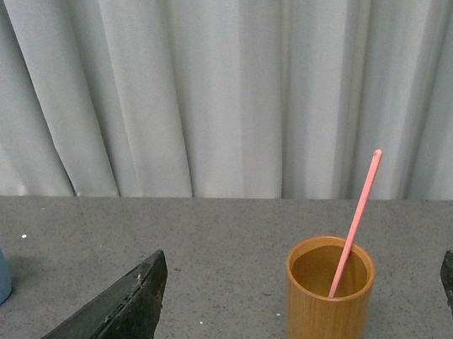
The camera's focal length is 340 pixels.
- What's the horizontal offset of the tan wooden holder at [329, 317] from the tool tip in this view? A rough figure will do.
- Maybe 4 cm to the right.
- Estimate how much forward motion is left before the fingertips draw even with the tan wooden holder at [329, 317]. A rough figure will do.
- Approx. 11 cm.
